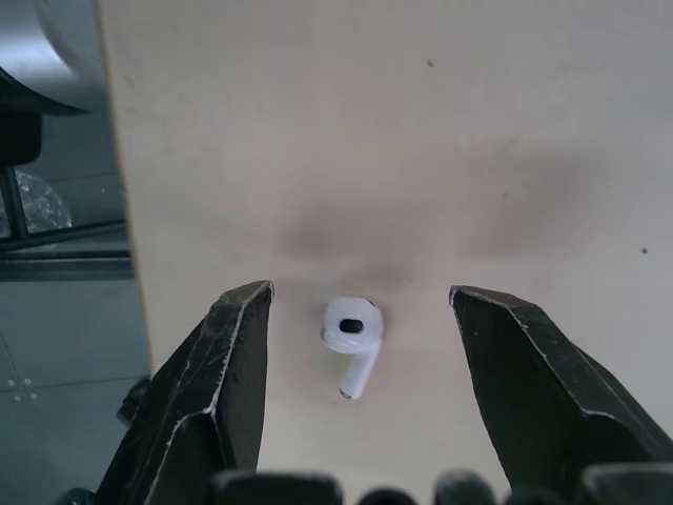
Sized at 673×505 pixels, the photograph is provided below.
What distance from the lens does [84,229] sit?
662 millimetres

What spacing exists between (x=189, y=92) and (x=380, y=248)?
5.9 cm

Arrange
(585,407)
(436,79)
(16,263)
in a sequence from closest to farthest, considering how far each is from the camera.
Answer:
1. (585,407)
2. (436,79)
3. (16,263)

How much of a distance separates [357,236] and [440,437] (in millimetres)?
61

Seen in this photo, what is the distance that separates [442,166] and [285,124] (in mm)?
39

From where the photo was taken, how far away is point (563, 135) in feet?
0.316

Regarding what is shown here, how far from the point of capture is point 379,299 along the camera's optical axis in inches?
4.25

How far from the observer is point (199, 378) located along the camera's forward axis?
6.4 centimetres

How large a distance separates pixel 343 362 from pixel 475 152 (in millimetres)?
64

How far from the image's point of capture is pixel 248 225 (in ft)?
0.342

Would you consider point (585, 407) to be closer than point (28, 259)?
Yes

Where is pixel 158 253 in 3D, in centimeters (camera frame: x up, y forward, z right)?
(0.0, 10.6, -4.7)

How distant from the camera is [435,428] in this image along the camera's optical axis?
0.113m

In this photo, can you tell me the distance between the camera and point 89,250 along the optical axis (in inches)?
33.00

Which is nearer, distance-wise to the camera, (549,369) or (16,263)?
(549,369)

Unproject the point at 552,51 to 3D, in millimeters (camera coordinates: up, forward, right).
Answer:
(46, 91, 48)

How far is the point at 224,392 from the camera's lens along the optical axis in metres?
0.063

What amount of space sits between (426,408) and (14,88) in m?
0.255

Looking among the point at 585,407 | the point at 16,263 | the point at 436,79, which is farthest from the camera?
the point at 16,263

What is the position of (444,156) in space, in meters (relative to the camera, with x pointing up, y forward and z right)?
(0.023, 0.098, 0.025)

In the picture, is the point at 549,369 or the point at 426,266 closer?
the point at 549,369

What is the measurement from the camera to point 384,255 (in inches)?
4.14

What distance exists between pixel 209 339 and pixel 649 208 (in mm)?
106
